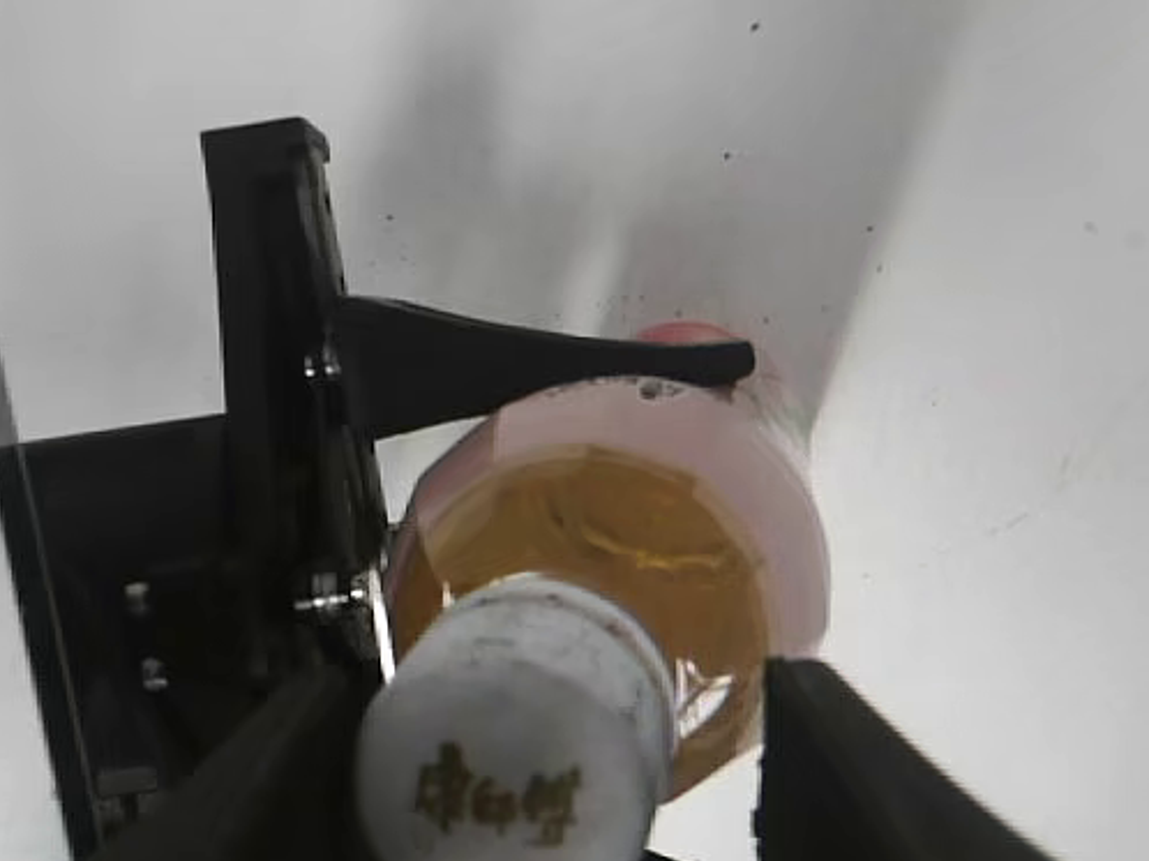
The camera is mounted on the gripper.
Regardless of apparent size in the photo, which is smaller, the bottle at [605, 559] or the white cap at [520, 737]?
The white cap.
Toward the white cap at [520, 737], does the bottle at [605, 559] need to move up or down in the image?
Down.
